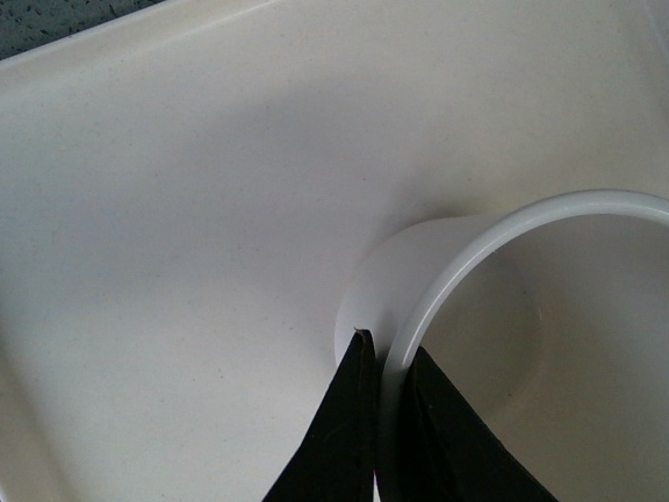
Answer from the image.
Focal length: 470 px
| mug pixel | (x=431, y=301) |
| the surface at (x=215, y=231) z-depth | 17.1 cm |
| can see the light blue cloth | N |
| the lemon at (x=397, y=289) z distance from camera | No lemon in view |
